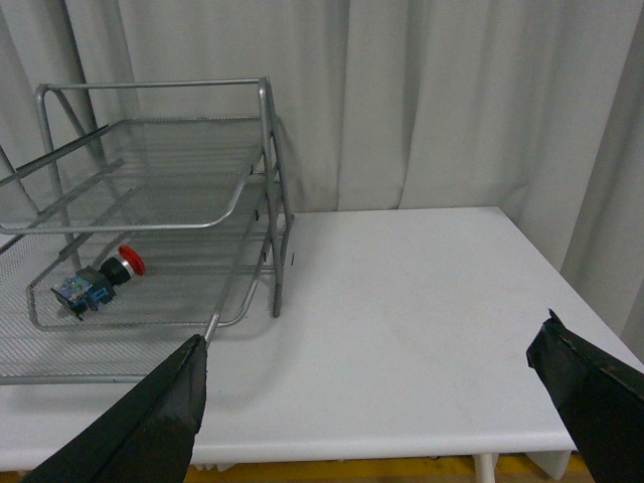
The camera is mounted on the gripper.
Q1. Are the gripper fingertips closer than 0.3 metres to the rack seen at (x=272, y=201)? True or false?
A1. False.

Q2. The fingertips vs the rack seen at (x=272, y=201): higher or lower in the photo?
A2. Lower.

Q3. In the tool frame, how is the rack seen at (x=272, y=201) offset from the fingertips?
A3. Left 0.072 metres / down 0.132 metres / forward 0.383 metres.

